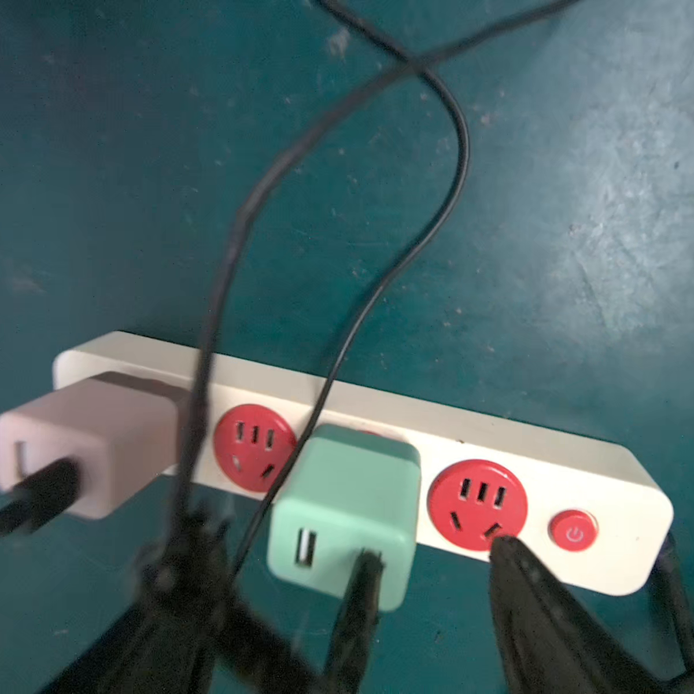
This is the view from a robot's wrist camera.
true width of the pale green plug ... 38 millimetres.
distance the small red button seen at (571,526) to the pale green plug seen at (347,499) ... 88 millimetres.
nearer item, the small red button vs the pale green plug ... The pale green plug.
